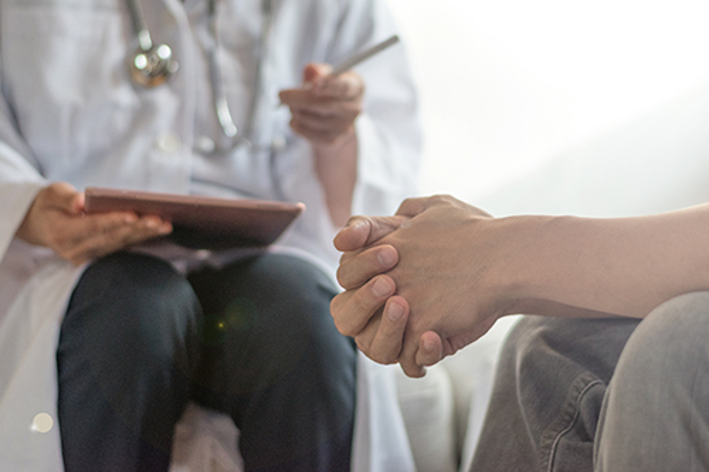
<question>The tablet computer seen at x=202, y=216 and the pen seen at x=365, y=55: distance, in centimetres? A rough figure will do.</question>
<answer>About 25 cm.</answer>
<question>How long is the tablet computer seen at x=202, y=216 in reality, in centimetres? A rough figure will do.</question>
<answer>About 19 cm.</answer>
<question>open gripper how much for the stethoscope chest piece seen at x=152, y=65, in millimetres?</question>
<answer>About 43 mm.</answer>
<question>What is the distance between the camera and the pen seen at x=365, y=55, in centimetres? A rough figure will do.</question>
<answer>About 70 cm.</answer>
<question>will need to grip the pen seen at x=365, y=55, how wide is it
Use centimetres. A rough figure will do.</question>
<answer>About 1 cm.</answer>
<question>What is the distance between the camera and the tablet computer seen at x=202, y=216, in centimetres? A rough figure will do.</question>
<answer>About 61 cm.</answer>
